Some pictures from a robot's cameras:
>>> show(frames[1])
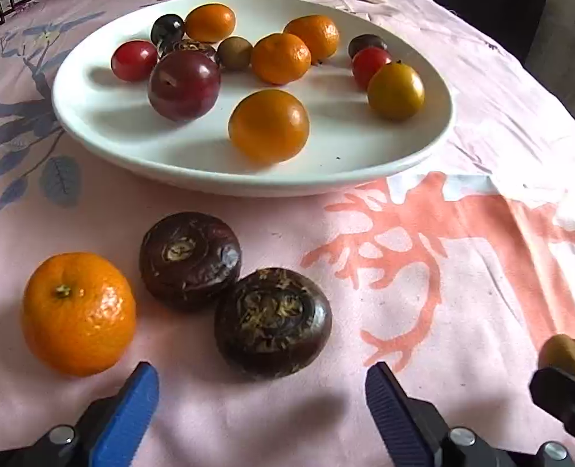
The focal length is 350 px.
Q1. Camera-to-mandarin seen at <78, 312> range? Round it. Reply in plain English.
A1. Looks like 9 cm.

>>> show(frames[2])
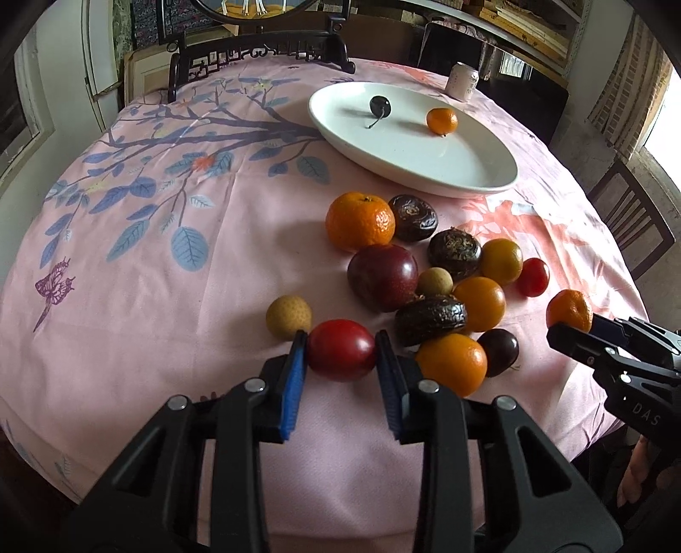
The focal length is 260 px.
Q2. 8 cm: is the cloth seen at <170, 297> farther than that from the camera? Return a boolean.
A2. true

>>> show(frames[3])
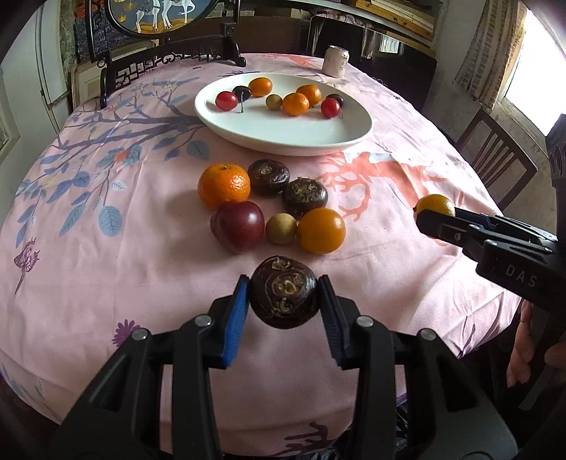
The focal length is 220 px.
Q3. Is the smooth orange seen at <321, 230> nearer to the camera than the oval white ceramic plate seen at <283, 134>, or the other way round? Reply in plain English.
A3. The smooth orange, I think.

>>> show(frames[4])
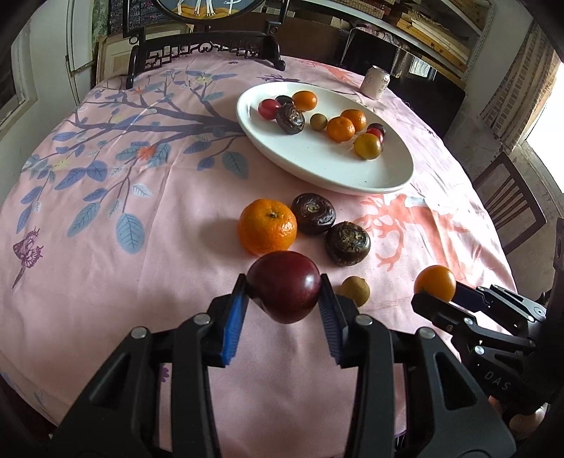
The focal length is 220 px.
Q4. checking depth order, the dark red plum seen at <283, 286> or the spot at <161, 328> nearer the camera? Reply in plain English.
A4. The closer one is the dark red plum seen at <283, 286>.

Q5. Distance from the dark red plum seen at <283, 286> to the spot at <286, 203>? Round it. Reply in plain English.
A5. That's roughly 12 cm.

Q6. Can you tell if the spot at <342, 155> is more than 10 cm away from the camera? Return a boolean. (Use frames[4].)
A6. true

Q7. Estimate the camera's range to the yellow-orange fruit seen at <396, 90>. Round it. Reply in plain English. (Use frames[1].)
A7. About 19 cm from the camera.

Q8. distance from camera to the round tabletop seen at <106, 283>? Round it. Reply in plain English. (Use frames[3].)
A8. It's 13 cm away.

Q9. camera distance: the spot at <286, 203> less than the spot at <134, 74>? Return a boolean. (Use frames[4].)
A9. true

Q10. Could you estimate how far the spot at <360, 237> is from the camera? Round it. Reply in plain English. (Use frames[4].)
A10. 17 cm from the camera.

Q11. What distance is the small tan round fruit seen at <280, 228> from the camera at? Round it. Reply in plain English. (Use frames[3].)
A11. The depth is 16 cm.

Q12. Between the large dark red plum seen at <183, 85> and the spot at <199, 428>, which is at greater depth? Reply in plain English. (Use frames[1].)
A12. The large dark red plum seen at <183, 85>, by depth.

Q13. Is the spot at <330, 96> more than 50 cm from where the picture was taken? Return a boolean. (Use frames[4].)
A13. false

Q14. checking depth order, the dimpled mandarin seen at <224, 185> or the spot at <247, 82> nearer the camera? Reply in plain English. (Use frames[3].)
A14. The dimpled mandarin seen at <224, 185> is in front.

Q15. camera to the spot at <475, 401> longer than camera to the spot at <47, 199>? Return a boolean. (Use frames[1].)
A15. false

